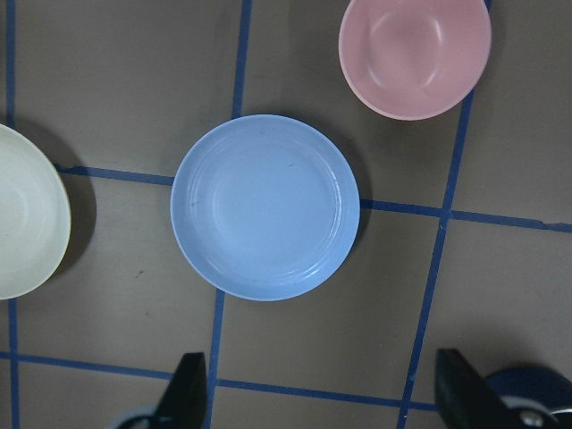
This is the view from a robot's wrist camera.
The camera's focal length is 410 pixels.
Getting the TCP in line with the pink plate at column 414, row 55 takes 0.116 m to the right and 0.195 m up.
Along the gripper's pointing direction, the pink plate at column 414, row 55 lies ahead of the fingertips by 0.278 m.
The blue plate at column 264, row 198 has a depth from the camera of 0.458 m.
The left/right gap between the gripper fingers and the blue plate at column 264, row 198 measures 0.039 m to the left.
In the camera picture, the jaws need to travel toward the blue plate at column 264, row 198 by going up.
